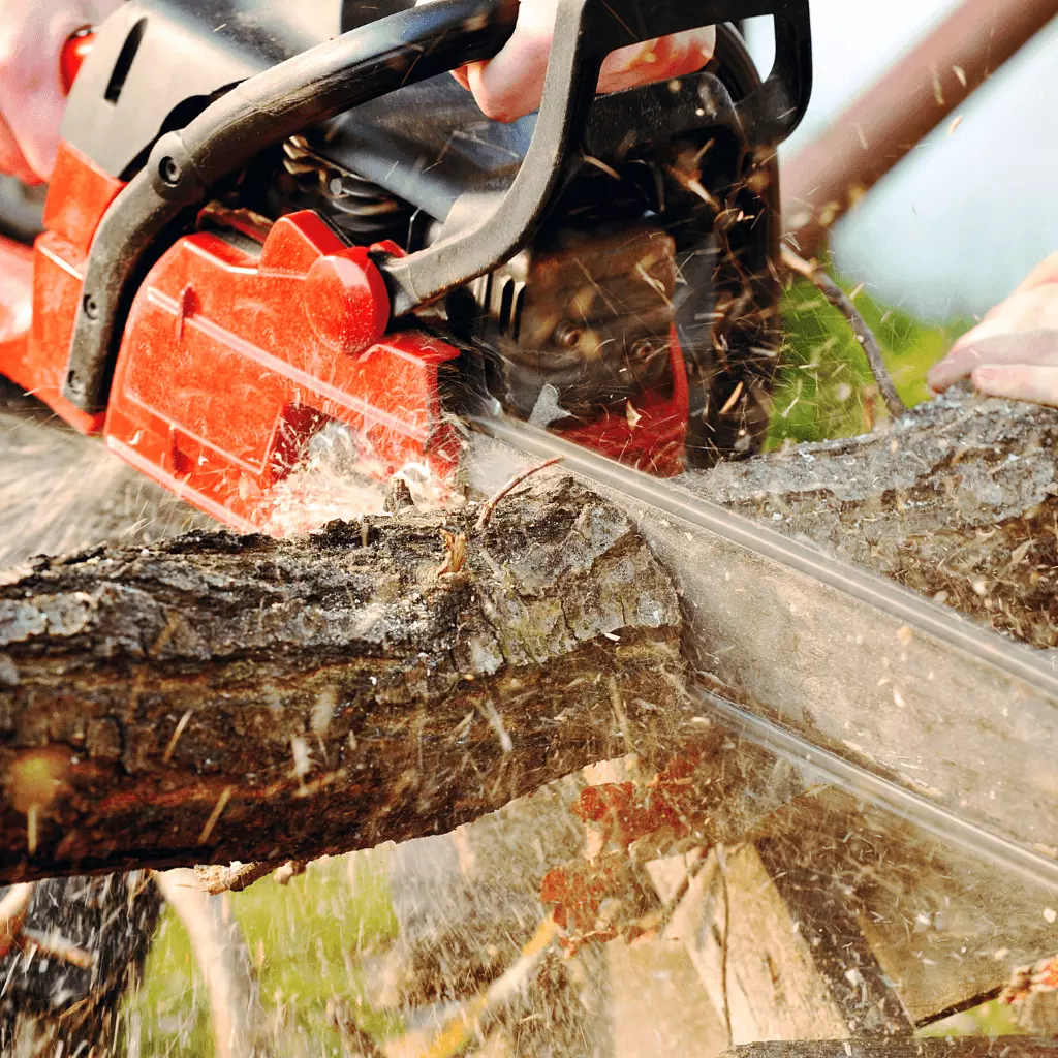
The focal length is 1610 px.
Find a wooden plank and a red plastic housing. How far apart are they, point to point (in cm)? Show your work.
Wooden plank: at (752, 954), depth ≈ 65.9 cm
Red plastic housing: at (271, 367), depth ≈ 66.1 cm
Gap across the image ≈ 31.1 cm
Depth gap = 66.1 - 65.9 = 0.2 cm
Straight-line distance = sqrt(gap across the image^2 + depth gap^2) = sqrt(31.1^2 + 0.2^2) = 31.1 cm
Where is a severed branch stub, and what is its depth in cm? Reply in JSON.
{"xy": [853, 321], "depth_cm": 81.4}
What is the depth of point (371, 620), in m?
0.503
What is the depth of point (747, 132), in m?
0.663
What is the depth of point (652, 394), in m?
0.709
